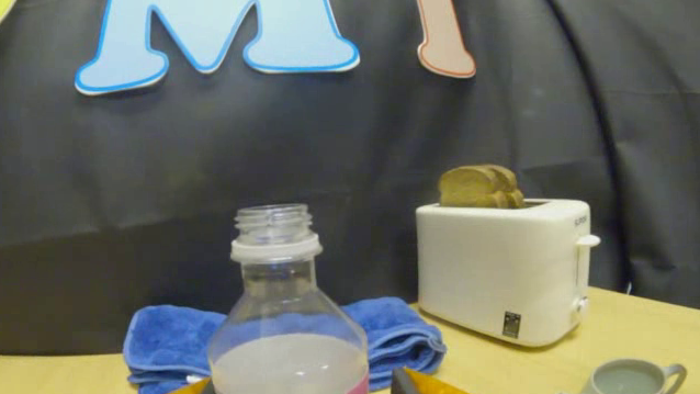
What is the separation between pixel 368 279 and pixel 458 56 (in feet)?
1.398

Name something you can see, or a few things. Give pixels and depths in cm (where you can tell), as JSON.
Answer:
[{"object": "white toaster", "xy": [504, 267]}, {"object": "folded blue towel", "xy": [394, 334]}, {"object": "bottle", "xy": [290, 393], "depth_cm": 10.0}]

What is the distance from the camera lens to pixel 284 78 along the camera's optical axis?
398 millimetres

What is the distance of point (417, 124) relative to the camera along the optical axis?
47.9cm

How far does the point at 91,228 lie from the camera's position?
318 mm

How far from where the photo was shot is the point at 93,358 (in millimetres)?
322

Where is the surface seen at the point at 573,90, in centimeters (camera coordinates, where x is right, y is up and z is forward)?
(47.2, 25.9, 59.1)

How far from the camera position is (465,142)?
517 mm

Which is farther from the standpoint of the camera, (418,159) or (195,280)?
(418,159)

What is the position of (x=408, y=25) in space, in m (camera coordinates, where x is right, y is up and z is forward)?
(0.100, 0.302, 0.482)

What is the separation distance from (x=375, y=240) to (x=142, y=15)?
460 millimetres

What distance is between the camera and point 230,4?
0.372 meters

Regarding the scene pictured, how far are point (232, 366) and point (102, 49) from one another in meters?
0.444

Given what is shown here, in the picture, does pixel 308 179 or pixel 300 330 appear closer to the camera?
pixel 300 330

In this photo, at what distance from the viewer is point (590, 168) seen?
0.596 metres

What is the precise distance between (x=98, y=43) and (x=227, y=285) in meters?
0.392

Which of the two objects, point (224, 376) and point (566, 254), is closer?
point (224, 376)

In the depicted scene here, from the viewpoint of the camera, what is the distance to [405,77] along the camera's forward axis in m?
0.473
